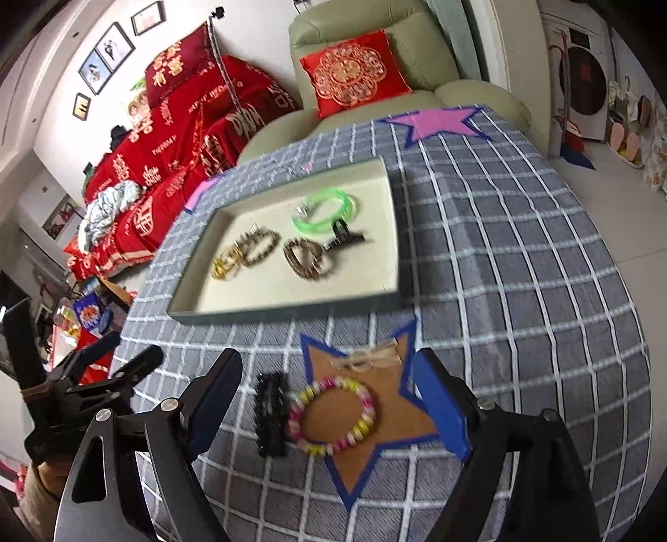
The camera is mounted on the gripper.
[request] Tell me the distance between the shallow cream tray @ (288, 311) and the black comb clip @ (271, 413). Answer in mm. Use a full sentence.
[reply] distance from the shallow cream tray @ (288, 311) to the black comb clip @ (271, 413) is roughly 93 mm
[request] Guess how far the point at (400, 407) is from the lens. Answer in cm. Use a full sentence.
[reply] Looking through the camera, the point at (400, 407) is about 17.0 cm away.
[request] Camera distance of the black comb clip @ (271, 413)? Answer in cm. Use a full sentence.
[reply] Looking through the camera, the black comb clip @ (271, 413) is about 19.7 cm away.
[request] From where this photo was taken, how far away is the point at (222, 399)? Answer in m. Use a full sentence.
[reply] The z-distance from the camera to the point at (222, 399) is 0.088 m.
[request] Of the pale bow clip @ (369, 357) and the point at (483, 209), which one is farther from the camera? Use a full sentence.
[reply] In terms of distance to the camera, between the point at (483, 209) and the pale bow clip @ (369, 357) the larger belongs to the point at (483, 209).
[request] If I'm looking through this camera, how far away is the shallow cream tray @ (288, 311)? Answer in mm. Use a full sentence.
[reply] The shallow cream tray @ (288, 311) sits 230 mm from the camera.
